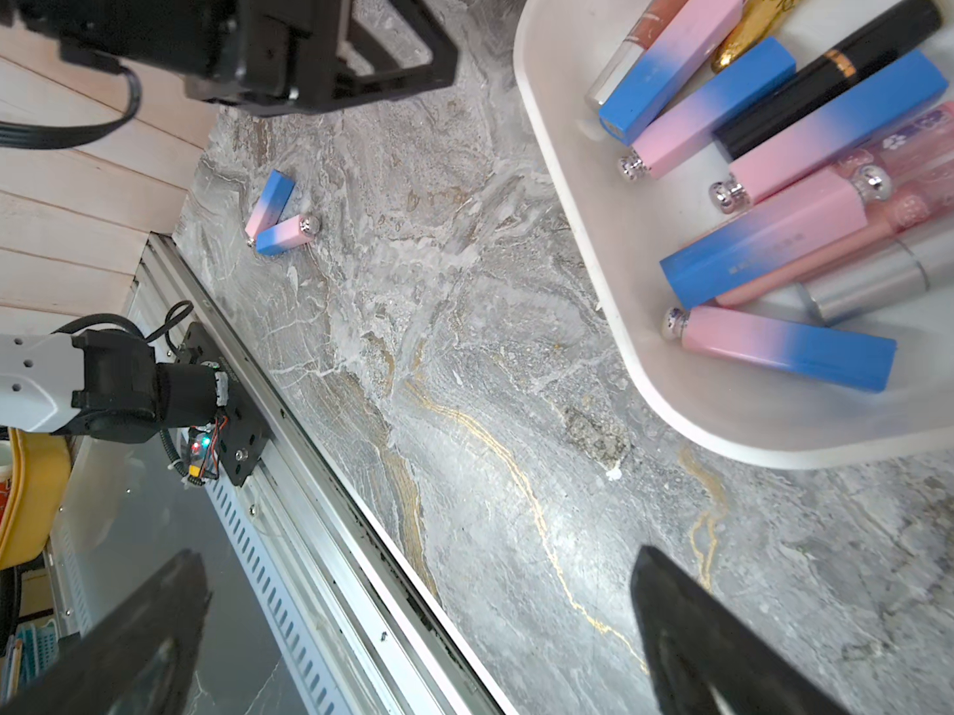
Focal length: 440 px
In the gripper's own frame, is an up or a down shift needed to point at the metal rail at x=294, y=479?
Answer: Down
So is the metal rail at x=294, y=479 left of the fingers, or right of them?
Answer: Left
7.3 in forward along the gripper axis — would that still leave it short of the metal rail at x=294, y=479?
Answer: Yes
